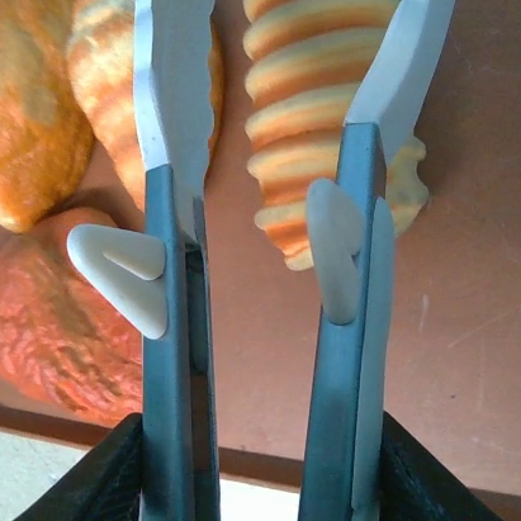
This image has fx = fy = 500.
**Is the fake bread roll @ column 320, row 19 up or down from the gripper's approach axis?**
Up

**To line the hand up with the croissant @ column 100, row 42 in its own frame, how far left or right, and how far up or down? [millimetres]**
Left by 63mm, up by 61mm

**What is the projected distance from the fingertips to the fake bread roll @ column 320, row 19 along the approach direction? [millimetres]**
126mm

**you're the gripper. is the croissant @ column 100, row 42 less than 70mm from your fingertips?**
Nope

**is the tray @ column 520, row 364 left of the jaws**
Nope

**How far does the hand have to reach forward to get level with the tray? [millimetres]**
78mm

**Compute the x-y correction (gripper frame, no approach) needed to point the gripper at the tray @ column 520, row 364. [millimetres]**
Right by 99mm, down by 44mm

